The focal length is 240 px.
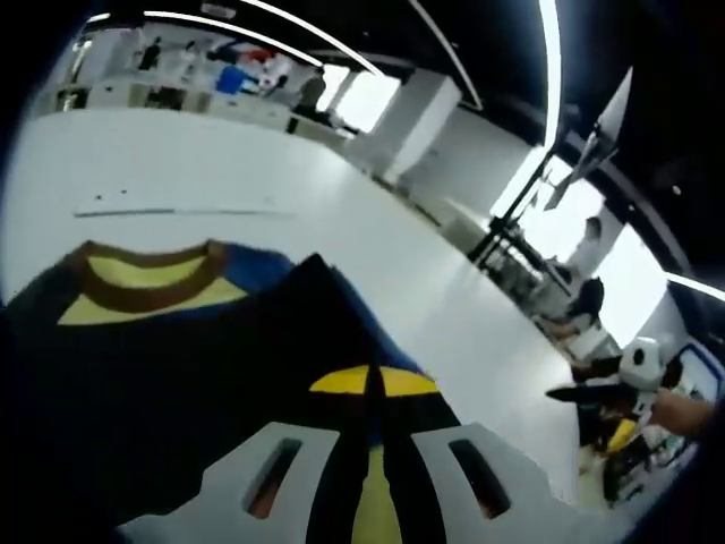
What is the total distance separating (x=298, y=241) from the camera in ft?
0.865

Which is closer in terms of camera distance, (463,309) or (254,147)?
(463,309)

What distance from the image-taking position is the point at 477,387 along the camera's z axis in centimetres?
21.8

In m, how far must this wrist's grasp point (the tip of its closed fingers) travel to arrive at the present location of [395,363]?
0.045

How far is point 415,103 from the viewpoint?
135.21 inches

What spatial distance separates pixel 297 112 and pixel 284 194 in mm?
2430

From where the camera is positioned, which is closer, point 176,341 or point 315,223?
point 176,341

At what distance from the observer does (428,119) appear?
3.552m

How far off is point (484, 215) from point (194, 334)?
459.9 cm

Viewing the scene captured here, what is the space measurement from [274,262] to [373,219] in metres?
0.289

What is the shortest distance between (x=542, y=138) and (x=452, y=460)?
4.988 metres

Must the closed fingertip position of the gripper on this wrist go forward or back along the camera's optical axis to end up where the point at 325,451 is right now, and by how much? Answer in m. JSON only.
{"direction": "back", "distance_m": 0.070}

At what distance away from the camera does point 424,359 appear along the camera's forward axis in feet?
0.703

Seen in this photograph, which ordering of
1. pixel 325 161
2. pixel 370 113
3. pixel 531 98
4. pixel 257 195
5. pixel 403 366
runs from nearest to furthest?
pixel 403 366
pixel 257 195
pixel 325 161
pixel 531 98
pixel 370 113

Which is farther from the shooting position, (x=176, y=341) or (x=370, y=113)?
(x=370, y=113)

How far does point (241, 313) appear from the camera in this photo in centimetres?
14.2

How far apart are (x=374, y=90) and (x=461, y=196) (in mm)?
3114

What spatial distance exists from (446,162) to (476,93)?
1576 millimetres

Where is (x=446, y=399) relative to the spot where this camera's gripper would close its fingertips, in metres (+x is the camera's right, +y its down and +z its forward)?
(0.069, 0.067, 0.060)

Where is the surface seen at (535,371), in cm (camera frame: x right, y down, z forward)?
(27.9, 17.7, 31.4)

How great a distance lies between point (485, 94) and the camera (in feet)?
10.307

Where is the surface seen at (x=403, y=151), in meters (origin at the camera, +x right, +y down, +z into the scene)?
(0.546, -1.986, 3.760)

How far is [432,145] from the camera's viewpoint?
4361mm

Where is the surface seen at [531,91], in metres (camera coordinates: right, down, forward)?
(2.265, -2.496, 2.129)

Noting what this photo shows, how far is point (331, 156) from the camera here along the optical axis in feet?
2.635

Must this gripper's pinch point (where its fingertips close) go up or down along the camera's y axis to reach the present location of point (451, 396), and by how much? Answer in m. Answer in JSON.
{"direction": "down", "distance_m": 0.067}

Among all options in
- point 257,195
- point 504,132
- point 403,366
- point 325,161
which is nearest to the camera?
point 403,366
